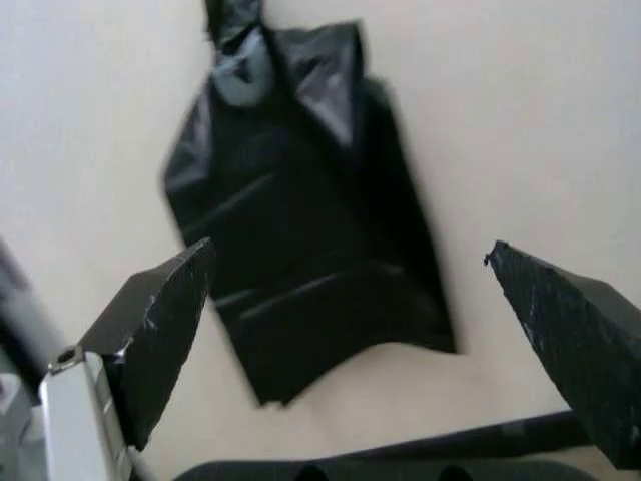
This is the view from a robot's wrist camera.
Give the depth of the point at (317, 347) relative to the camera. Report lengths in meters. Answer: Estimated at 0.48 m.
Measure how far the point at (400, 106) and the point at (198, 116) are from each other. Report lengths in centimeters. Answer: The distance is about 24 cm.
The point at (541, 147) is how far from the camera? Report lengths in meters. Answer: It's roughly 0.37 m from the lens.
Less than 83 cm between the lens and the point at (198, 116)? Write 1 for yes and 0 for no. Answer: 1
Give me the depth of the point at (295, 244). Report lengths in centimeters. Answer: 44 cm, roughly.
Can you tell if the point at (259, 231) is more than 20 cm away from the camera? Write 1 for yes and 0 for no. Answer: 1
